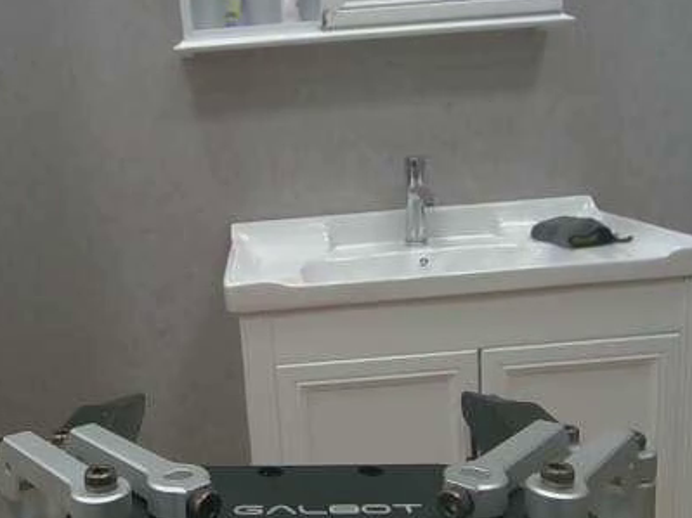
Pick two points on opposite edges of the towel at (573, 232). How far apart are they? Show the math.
True size ≈ 15.6 cm
Edges: (531, 232), (611, 232)
Apparent size = 611 - 531 = 80 px
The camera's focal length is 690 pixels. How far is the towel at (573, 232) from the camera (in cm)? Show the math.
Distance = focal length × true size / apparent size = 690 × 15.6 / 80 = 134.6 cm
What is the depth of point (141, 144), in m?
1.48
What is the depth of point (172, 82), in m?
1.46
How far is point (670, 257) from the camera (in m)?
1.07
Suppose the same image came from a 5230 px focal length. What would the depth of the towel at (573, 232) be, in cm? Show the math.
Distance = focal length × true size / apparent size = 5230 × 15.6 / 80 = 1019.9 cm
